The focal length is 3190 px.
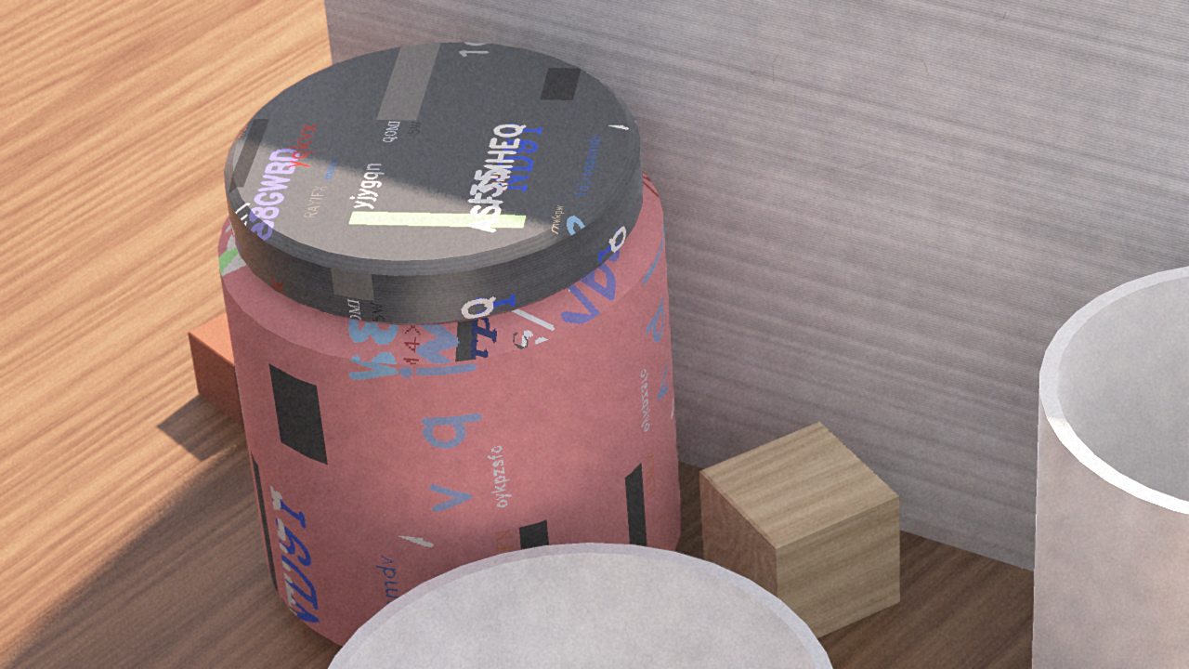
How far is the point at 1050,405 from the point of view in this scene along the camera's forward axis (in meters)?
0.557

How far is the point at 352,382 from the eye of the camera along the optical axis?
0.607 m

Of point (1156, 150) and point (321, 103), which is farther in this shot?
point (321, 103)

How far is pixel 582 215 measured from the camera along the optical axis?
1.977ft

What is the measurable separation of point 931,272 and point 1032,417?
0.121ft

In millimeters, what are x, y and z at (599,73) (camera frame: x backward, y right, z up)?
(-653, 1, 53)

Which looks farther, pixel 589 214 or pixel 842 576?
pixel 842 576

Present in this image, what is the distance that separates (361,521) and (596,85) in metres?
0.099

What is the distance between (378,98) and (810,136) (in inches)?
3.41

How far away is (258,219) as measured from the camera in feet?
1.993

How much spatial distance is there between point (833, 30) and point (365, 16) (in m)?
0.114

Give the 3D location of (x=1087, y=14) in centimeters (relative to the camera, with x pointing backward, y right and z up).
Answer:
(-58.3, 9.0, 5.8)

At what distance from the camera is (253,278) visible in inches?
24.39

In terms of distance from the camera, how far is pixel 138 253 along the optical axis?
783 millimetres

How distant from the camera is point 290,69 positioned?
0.849 metres

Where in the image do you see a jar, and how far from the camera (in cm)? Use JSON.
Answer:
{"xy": [446, 322], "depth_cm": 60.1}

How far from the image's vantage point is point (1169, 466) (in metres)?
0.612

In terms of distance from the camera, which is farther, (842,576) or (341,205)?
(842,576)
